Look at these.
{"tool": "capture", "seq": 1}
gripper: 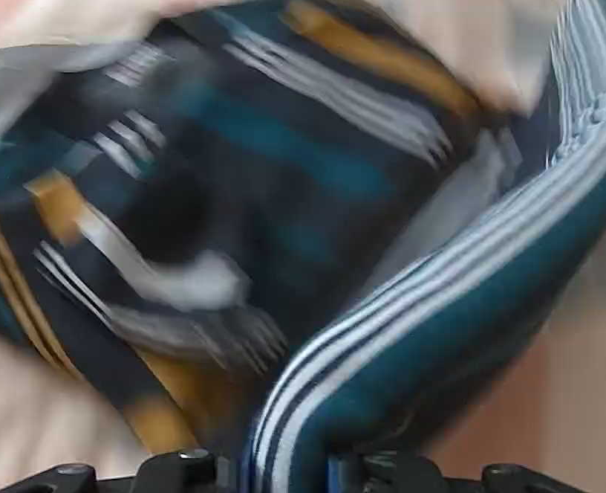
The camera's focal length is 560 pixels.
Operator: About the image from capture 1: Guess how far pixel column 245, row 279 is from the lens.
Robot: About 28.8 cm.
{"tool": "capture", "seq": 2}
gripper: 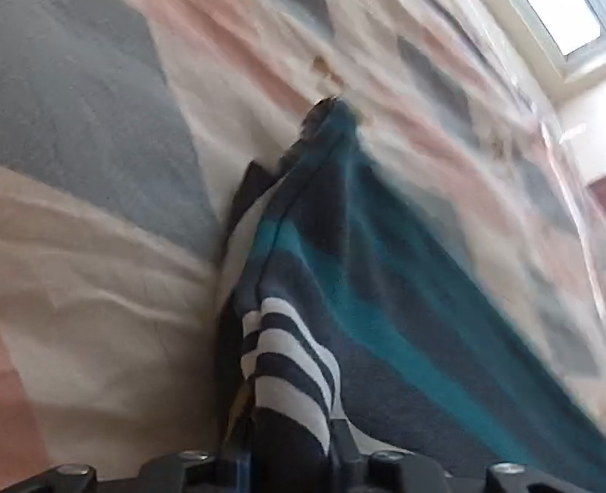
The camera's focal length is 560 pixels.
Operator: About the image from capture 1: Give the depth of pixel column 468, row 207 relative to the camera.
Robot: About 34.7 cm.
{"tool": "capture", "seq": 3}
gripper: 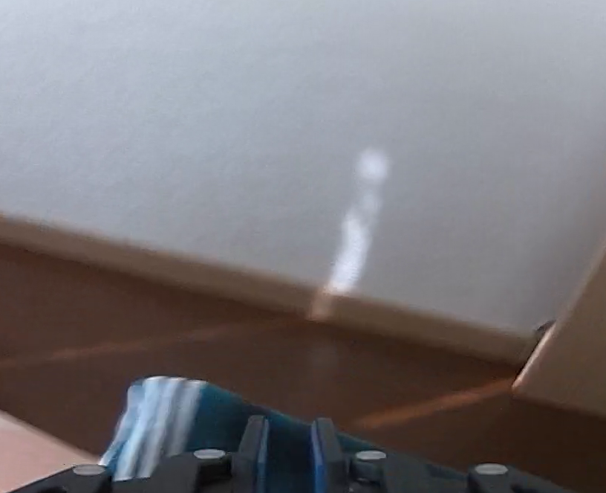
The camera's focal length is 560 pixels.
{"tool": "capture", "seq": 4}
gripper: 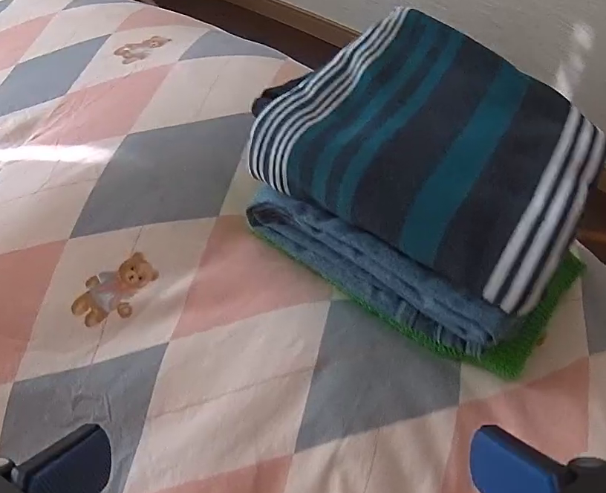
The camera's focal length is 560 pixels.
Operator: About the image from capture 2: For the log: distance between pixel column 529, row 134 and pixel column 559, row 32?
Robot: About 152.1 cm.
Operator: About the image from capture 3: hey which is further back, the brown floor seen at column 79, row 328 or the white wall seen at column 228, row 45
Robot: The brown floor.
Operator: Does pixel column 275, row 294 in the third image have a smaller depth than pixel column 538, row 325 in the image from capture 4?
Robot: No.
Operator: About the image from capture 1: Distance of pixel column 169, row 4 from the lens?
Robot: About 46.1 cm.
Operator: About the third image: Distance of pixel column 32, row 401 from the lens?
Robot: About 93.1 cm.
